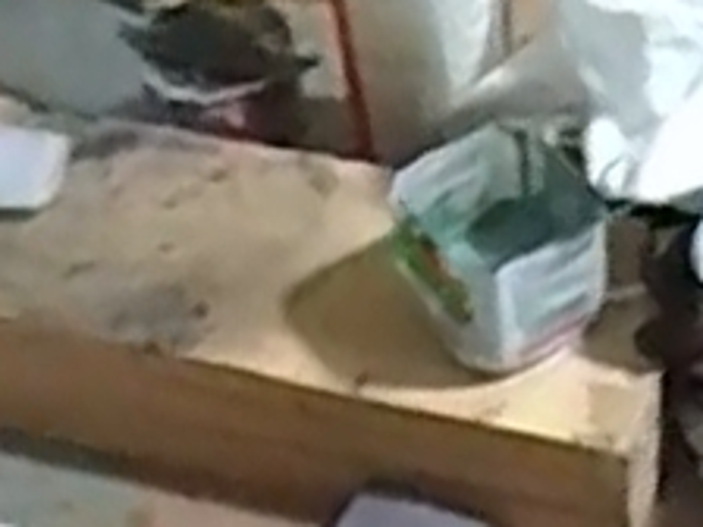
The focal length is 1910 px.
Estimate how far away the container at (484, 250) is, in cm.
65.7
